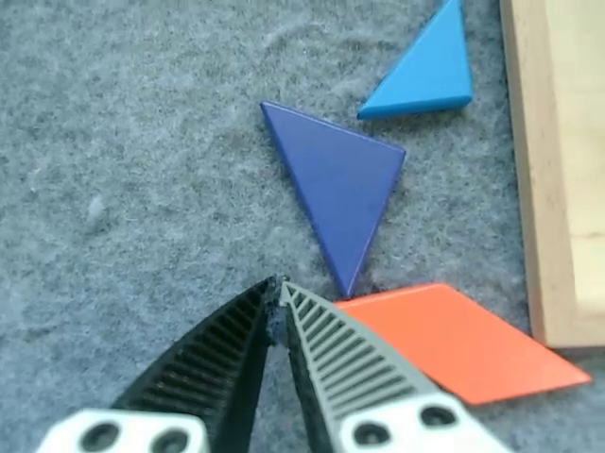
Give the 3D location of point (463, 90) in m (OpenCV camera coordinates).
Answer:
(0.047, -0.040, 0.126)

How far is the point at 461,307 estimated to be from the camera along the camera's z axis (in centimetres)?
12.0

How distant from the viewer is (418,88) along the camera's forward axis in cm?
12.7

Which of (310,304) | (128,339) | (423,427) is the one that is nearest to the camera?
(423,427)

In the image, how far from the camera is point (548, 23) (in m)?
0.131

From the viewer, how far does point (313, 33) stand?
140 millimetres

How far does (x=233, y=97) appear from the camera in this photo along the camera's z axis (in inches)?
5.55

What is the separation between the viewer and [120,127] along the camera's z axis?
14.3cm

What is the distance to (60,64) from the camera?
147 mm

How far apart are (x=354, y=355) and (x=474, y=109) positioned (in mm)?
88

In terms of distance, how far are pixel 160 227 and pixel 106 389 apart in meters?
0.055

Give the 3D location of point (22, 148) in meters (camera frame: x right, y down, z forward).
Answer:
(-0.095, -0.027, 0.146)

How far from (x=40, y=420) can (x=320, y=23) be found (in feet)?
0.520

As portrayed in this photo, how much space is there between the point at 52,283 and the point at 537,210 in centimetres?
15.2

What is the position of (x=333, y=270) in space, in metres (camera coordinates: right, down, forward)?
(0.009, 0.013, 0.126)

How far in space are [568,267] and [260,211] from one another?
9.1cm

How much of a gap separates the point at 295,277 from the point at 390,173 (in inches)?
1.72

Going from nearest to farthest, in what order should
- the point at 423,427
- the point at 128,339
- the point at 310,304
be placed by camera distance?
the point at 423,427, the point at 310,304, the point at 128,339

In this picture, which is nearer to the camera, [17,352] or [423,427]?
[423,427]

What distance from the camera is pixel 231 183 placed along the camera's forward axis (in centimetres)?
13.9

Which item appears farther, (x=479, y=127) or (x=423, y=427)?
(x=479, y=127)

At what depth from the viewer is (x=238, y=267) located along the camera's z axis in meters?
0.137
